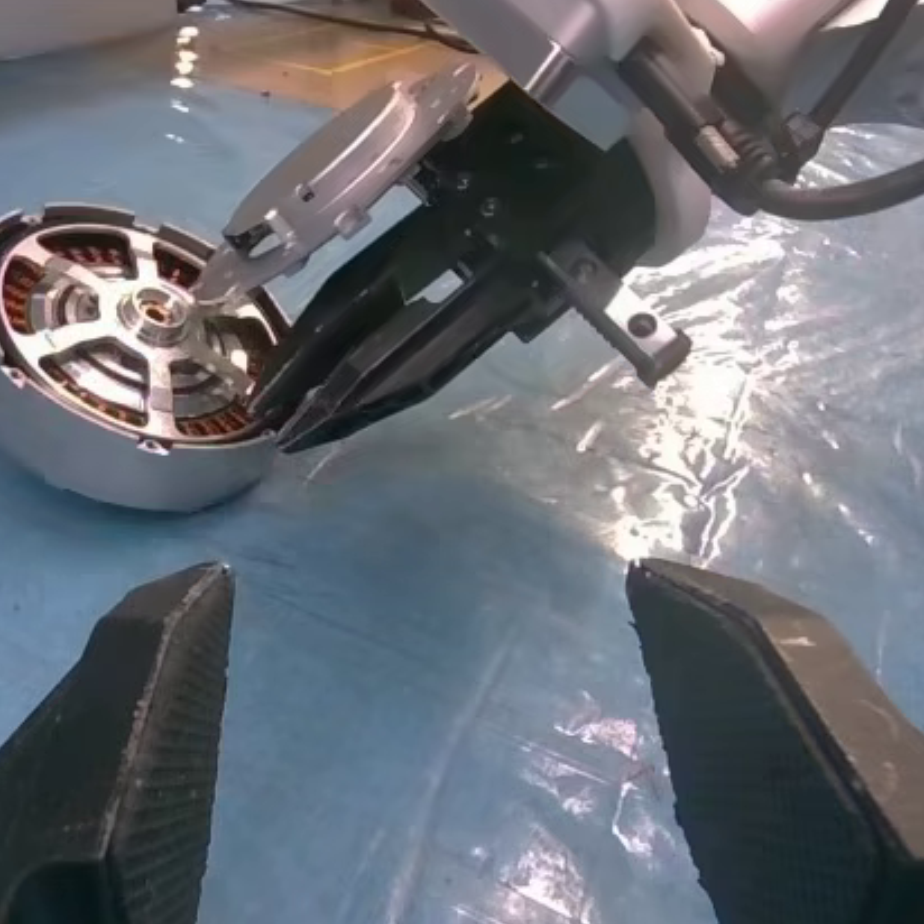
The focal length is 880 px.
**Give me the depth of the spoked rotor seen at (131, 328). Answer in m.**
Close to 0.225 m.

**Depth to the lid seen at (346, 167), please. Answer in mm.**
Depth: 186 mm.

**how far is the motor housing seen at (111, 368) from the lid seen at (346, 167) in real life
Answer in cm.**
Roughly 7.7 cm in a straight line.

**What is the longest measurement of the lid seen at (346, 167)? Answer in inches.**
Somewhere around 3.0 in.

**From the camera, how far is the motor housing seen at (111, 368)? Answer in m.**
The camera is 0.220 m from the motor housing seen at (111, 368).

